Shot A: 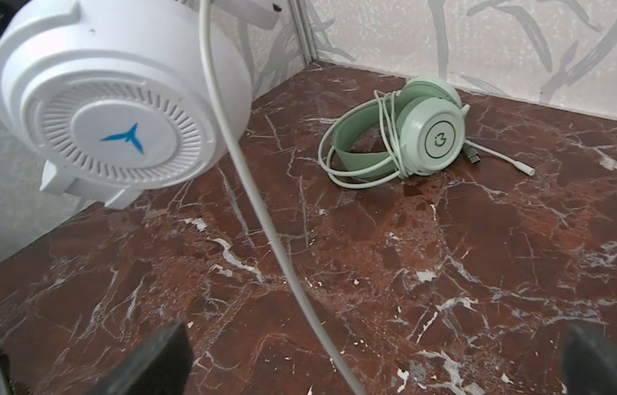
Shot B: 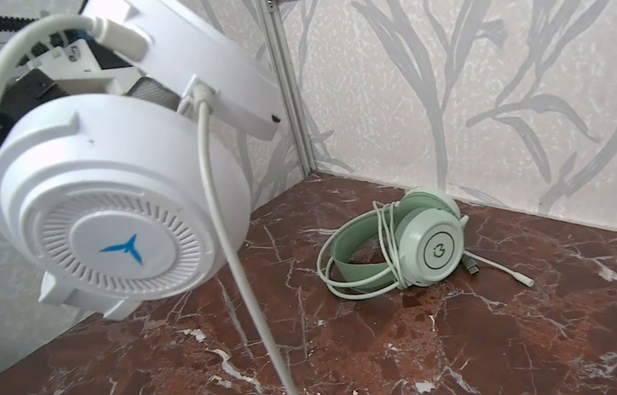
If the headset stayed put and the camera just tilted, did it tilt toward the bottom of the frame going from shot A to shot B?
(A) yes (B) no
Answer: (B)
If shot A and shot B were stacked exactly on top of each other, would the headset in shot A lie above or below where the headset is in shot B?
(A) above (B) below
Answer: (A)
